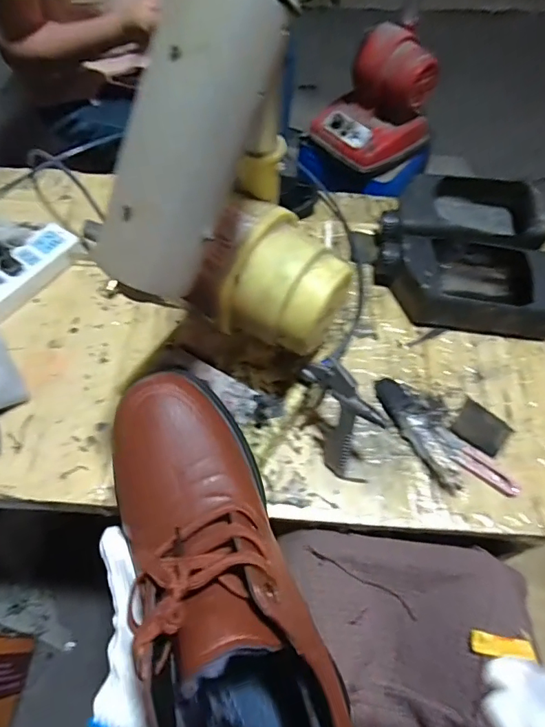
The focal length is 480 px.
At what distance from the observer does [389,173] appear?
40.59 inches

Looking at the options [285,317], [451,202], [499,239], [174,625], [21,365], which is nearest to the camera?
[174,625]

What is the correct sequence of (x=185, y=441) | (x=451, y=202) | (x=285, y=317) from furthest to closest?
(x=451, y=202) → (x=285, y=317) → (x=185, y=441)

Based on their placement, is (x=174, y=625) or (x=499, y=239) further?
(x=499, y=239)

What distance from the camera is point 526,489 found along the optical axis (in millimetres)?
515

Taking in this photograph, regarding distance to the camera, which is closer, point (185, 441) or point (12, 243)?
point (185, 441)

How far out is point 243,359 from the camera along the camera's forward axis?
0.525 meters

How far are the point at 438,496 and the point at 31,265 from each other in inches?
21.80

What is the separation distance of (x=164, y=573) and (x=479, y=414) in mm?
428

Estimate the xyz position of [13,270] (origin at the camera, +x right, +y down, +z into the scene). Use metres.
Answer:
(-0.320, -0.115, 0.596)

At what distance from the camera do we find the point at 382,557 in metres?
0.474

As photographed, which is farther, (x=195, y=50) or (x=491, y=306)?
(x=491, y=306)

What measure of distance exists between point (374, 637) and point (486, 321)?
1.257 feet

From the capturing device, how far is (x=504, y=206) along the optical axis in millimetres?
723

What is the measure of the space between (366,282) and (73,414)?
405 mm

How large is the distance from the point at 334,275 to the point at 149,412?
18.3 centimetres

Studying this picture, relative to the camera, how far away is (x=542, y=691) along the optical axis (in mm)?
199

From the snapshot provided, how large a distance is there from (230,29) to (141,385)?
0.743 ft

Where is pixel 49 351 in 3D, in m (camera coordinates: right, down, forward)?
(-0.267, -0.014, 0.577)

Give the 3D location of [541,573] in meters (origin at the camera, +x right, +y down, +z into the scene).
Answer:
(0.553, 0.431, 0.991)

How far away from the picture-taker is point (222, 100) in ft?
0.804

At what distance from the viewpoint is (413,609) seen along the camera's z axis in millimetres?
454

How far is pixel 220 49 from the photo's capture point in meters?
0.232
